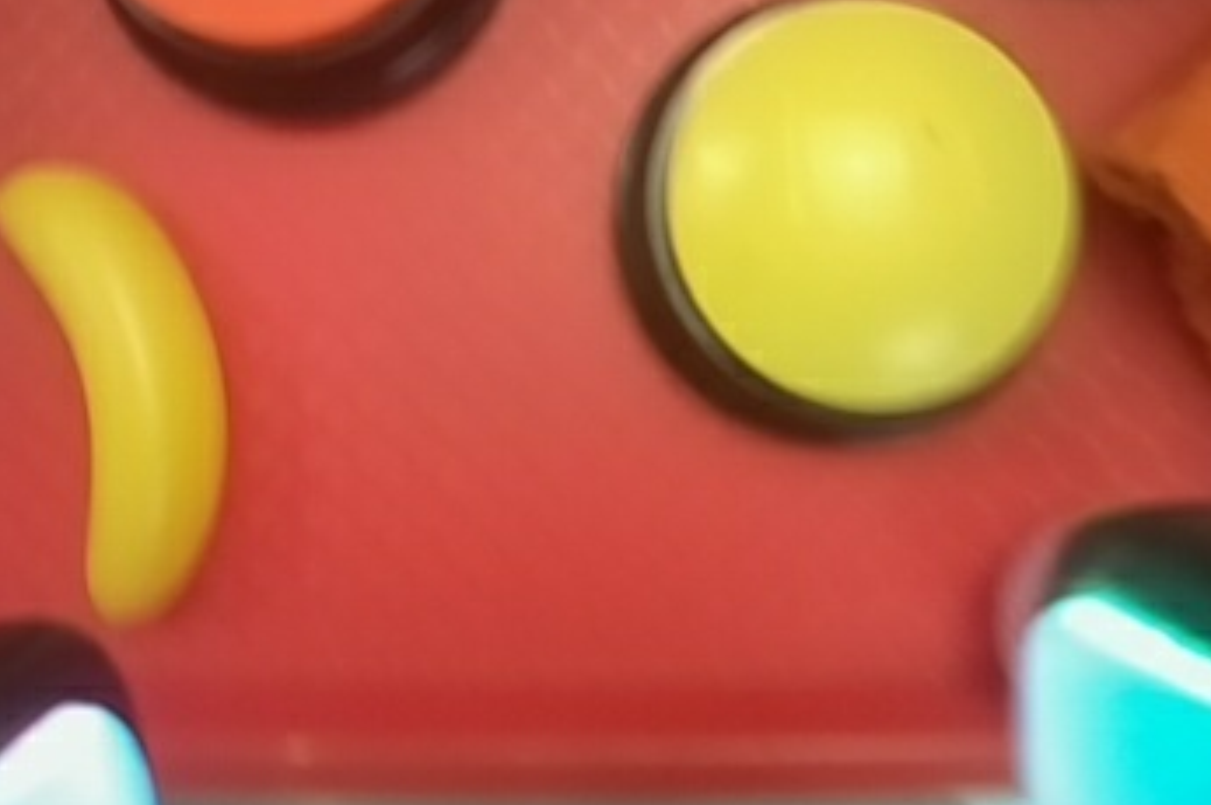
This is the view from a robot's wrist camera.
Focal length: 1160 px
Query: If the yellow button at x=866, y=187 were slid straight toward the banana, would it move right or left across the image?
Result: left
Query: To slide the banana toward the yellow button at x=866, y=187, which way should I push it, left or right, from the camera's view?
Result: right
